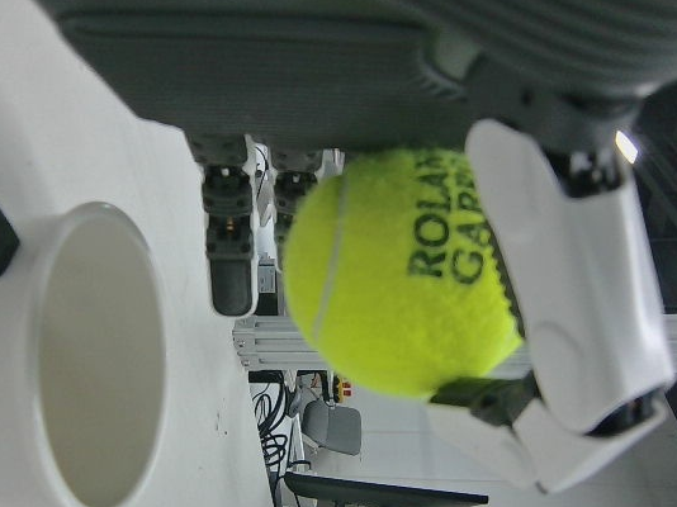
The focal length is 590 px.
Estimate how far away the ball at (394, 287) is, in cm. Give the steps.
True size: about 5.0 cm
Edges: (356, 158), (426, 396)
Size in pixels = sqrt((426 - 356)^2 + (396 - 158)^2) = 248 px
Distance from the camera = focal length * true size / size in pixels = 590 * 5.0 / 248 = 11.9 cm
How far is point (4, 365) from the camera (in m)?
0.139
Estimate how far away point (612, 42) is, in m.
0.056
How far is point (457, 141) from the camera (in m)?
0.105
